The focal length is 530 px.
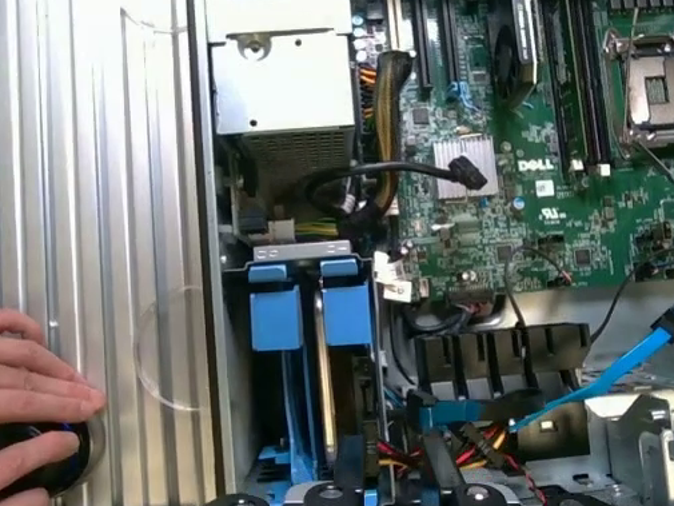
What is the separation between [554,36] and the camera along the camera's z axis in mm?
388

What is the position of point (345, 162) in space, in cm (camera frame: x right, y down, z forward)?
(0.5, -5.2, 30.0)

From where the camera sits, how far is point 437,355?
303mm

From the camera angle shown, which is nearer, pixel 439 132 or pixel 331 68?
pixel 331 68

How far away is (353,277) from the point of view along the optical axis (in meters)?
0.246

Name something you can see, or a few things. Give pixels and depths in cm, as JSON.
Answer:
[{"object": "disk", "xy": [330, 390], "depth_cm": 24.5}, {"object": "dark round knob", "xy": [71, 467], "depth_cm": 36.2}]

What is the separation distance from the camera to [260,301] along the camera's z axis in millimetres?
241

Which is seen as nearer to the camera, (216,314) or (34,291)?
(216,314)

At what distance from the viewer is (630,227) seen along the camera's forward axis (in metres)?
0.387

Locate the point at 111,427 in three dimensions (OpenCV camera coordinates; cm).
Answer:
(-16.9, 13.1, 39.5)

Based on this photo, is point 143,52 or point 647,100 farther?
point 143,52

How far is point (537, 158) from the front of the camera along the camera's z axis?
391 millimetres

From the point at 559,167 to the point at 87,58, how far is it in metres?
0.379

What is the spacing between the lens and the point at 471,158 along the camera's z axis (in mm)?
378

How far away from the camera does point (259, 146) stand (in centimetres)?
25.8

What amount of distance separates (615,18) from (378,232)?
26.4 centimetres

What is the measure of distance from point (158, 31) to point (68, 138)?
0.110 meters

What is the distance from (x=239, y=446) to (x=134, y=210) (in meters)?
0.237
